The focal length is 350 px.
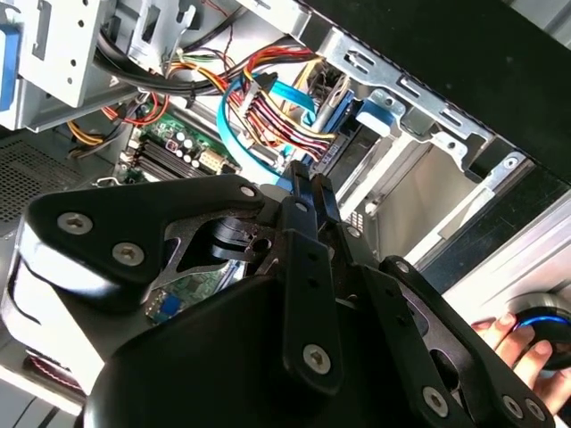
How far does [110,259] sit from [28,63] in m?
0.173

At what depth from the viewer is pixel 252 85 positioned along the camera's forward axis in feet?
0.547

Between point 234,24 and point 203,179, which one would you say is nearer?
point 203,179

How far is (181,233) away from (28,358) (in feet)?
1.191

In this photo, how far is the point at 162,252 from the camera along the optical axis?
0.077 metres

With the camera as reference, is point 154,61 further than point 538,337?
No

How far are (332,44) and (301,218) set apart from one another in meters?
0.079

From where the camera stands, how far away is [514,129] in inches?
5.55

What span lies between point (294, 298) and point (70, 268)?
0.044 metres

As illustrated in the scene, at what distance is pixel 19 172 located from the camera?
321mm

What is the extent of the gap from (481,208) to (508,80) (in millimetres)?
57

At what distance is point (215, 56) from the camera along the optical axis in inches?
11.78

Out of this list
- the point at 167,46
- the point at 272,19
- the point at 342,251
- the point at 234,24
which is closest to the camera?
the point at 342,251

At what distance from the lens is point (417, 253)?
185mm

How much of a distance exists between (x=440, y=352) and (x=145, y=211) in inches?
3.59

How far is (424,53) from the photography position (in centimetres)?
13.4

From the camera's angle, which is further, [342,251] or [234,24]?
[234,24]

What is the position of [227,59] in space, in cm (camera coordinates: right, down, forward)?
(-4.7, -12.7, 29.2)

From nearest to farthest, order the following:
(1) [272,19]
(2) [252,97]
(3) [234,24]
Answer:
1. (1) [272,19]
2. (2) [252,97]
3. (3) [234,24]

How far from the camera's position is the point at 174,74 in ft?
1.018

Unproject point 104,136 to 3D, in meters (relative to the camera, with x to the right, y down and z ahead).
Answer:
(-0.177, -0.074, 0.346)

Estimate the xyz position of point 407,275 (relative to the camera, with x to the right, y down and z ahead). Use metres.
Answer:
(0.041, 0.021, 0.118)

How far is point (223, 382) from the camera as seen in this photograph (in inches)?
2.36
